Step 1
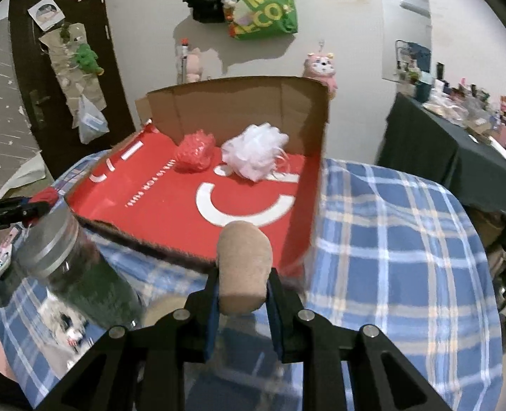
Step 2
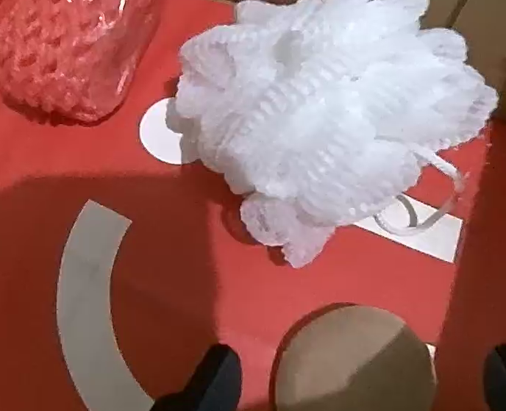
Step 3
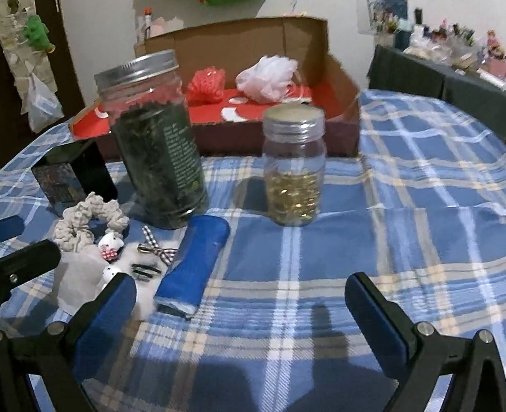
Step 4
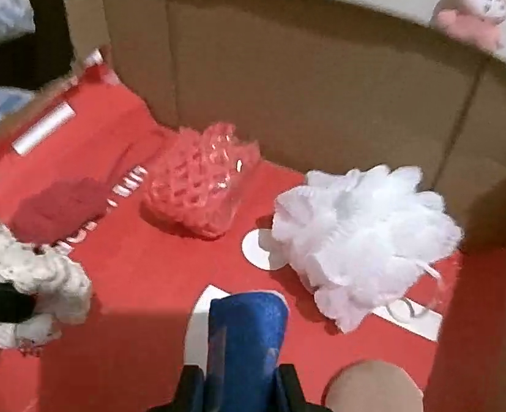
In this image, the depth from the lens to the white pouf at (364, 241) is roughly 7 inches.
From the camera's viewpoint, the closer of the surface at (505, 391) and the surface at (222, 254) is the surface at (505, 391).
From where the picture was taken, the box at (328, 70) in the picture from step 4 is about 9 inches away.
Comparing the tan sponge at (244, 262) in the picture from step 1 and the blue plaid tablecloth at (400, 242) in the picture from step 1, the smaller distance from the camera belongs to the tan sponge.
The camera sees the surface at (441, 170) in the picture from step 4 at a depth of 9 inches.
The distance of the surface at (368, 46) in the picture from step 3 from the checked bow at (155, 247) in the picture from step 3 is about 55 inches.
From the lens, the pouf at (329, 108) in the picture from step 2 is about 5 inches away.
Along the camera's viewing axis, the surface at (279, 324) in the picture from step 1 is 3 inches out.
